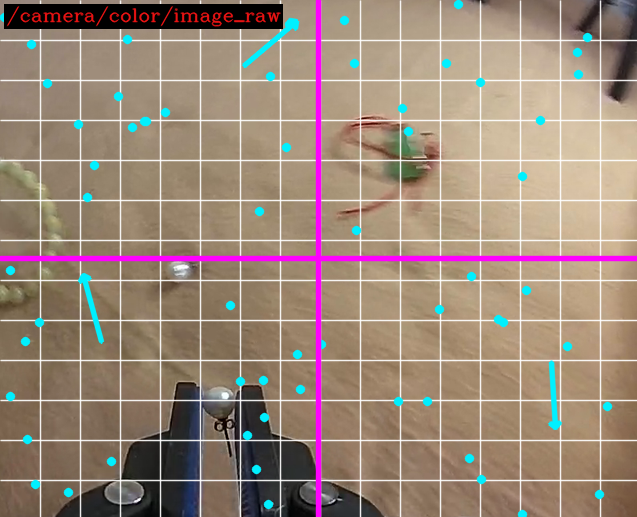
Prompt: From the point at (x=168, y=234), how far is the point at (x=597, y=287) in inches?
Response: roughly 8 in

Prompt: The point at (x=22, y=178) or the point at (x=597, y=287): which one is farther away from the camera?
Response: It would be the point at (x=597, y=287).

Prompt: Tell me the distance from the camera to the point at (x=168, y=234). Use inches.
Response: Maybe 8 in.

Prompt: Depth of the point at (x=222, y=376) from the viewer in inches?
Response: Looks like 7 in.

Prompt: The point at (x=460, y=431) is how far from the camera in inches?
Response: 6 in from the camera.

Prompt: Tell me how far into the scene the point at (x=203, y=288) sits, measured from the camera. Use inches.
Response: 8 in.

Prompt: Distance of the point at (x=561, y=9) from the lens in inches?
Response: Estimated at 17 in.

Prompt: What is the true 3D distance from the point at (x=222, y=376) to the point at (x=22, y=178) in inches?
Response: My estimate is 5 in.

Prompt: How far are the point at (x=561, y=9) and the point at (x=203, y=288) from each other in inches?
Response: Around 19 in, point to point.

